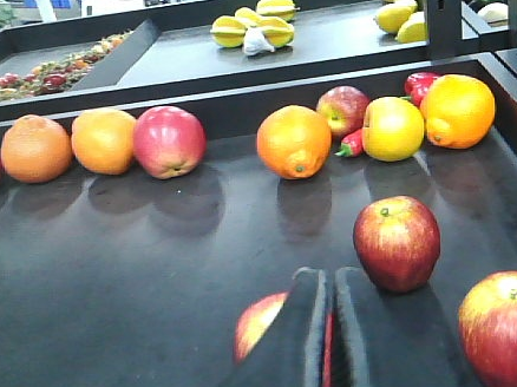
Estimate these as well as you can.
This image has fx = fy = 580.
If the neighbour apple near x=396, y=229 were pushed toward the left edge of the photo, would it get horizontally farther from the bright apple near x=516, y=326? yes
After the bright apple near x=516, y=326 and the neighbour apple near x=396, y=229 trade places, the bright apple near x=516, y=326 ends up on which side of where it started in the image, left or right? left
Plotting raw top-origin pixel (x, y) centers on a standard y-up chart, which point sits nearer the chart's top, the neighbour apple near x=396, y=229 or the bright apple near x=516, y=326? the bright apple
